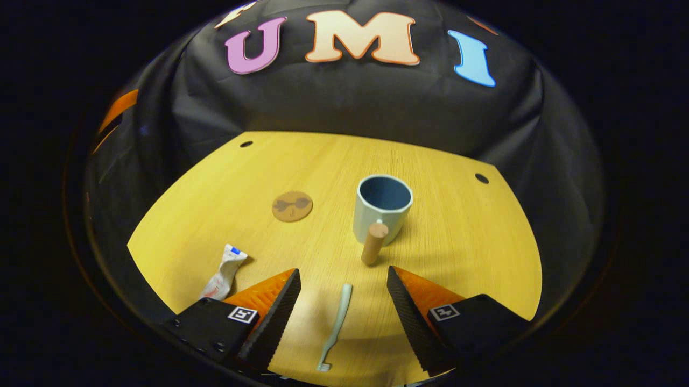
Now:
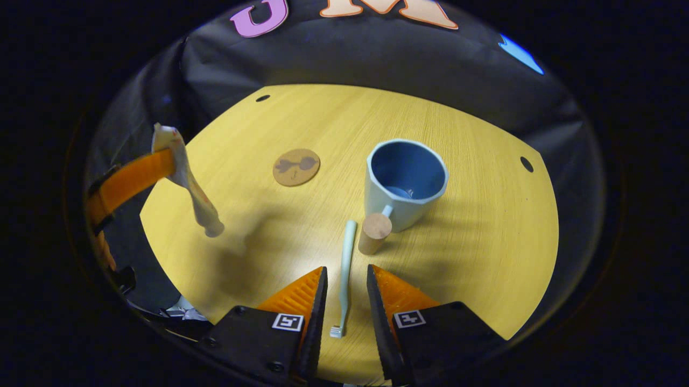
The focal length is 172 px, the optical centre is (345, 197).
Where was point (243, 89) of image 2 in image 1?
[225, 132]
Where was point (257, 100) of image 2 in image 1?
[241, 145]
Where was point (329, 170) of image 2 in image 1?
[321, 207]
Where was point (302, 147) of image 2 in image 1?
[294, 190]
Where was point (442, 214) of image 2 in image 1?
[416, 233]
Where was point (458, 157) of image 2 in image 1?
[422, 186]
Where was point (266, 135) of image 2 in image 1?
[258, 178]
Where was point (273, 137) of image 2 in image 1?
[266, 181]
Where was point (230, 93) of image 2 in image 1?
[212, 135]
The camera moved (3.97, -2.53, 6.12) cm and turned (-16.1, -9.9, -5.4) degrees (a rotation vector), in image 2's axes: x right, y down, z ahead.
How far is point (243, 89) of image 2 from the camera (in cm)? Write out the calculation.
Same point in image 1: (225, 132)
Lens distortion: too large to triangulate
Depth by eye ≈ 55.4 cm
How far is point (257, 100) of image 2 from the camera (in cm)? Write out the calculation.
Same point in image 1: (241, 145)
Lens distortion: too large to triangulate
Depth by eye ≈ 48.1 cm
